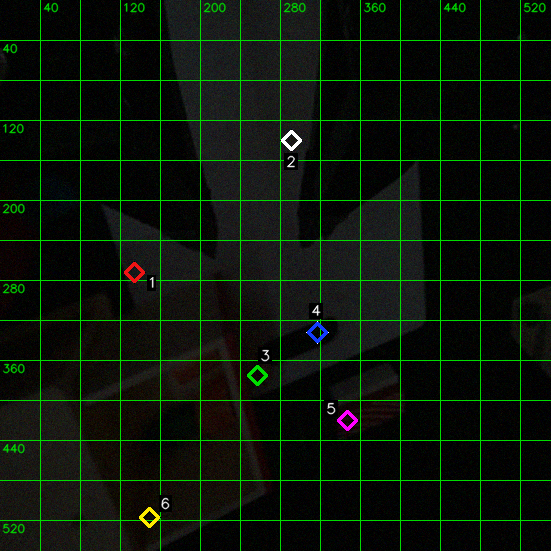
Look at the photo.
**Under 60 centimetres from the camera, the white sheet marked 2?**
Yes.

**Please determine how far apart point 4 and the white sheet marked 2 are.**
~14.6 centimetres.

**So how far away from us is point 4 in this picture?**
~34.6 centimetres.

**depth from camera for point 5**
~34.9 centimetres.

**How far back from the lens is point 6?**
~27.0 centimetres.

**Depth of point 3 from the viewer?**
~28.3 centimetres.

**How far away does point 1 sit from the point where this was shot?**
~29.3 centimetres.

